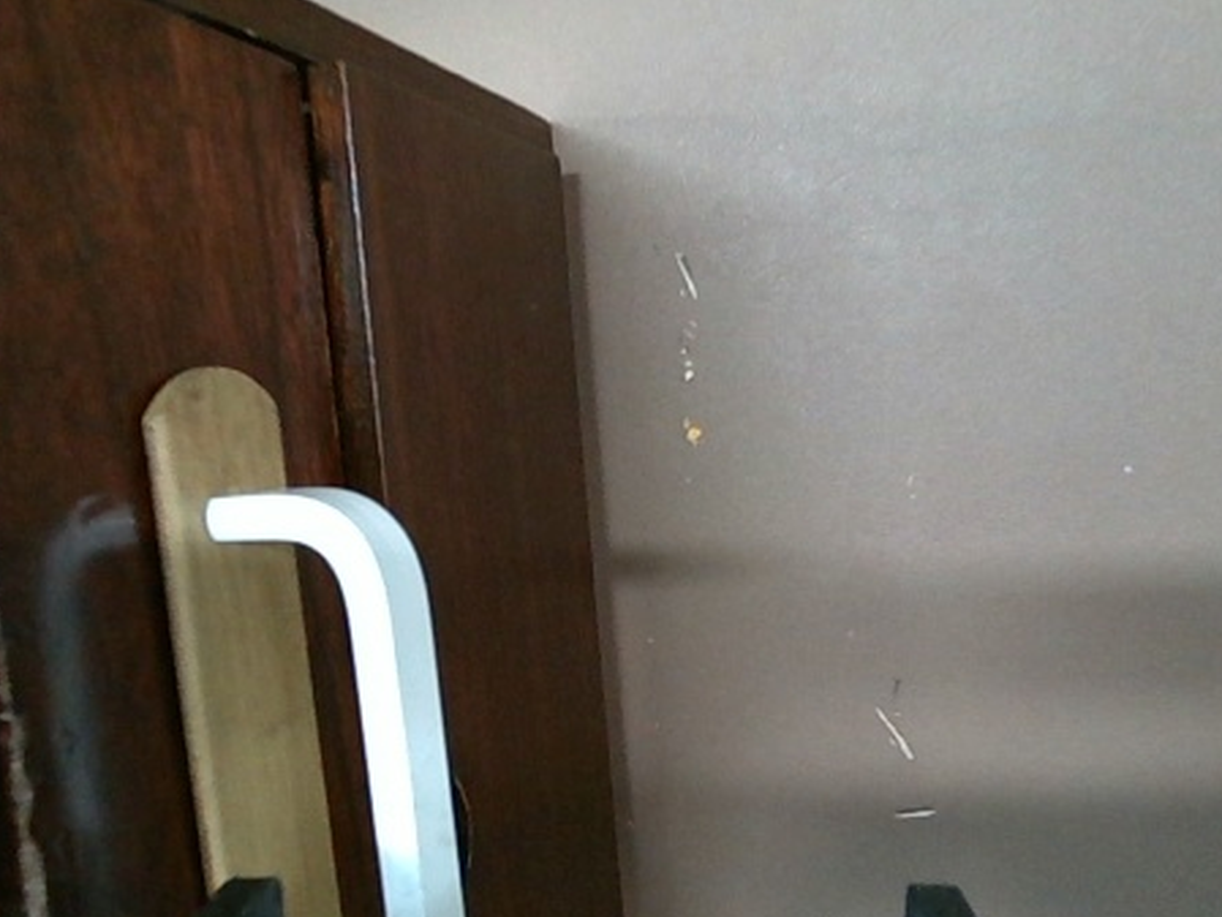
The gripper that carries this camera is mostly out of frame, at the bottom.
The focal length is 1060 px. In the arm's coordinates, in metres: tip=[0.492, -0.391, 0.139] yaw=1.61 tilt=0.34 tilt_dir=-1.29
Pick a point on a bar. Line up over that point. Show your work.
Bar: pixel (406, 771)
Going straight down, the gripper lands at: (798, 641)
Error right in the image ≈ -0.027 m
Error up in the image ≈ 0.023 m (measured in the arm's xy plane; from this camera angle, the point appears below the landing spot)
Image right, in the arm's axes = (cos(yaw), sin(yaw)) = (cos(1.61), sin(1.61)) = (-0.039, 0.999)
Image up, in the arm's axes = (-sin(yaw), cos(yaw)) = (-0.999, -0.039)
Move = error right · image right + error up · image up = -0.027 · (-0.039, 0.999) + 0.023 · (-0.999, -0.039) = (-0.022, -0.028) m
New position = tip + move = (0.492, -0.391) + (-0.022, -0.028) = (0.470, -0.419) m
Distance to move = √((-0.022)² + (-0.028)²) = 0.036 m
Lined up to begin with (within 0.02 m)? 0.036 ≥ 0.02, so no
